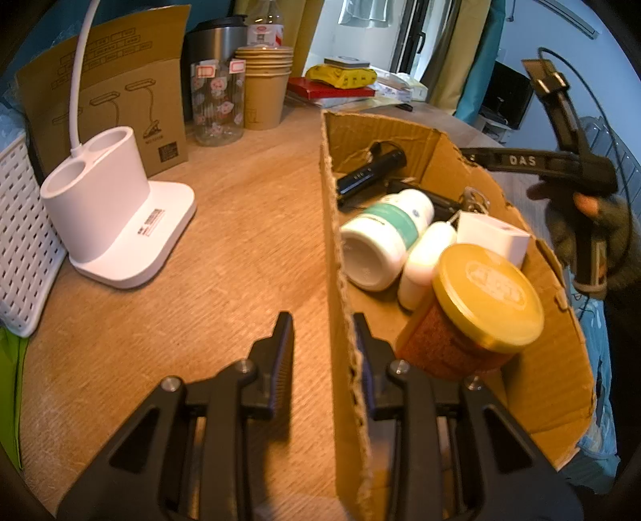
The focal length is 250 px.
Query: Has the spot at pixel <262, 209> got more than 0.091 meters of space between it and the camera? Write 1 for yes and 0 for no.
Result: 1
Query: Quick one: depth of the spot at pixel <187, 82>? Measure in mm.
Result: 224 millimeters
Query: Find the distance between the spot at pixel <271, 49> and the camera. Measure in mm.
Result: 201 millimeters
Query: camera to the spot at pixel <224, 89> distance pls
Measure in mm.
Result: 200 millimeters
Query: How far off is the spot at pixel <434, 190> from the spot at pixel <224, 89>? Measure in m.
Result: 0.236 meters
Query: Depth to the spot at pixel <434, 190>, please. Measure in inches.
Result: 8.0 inches
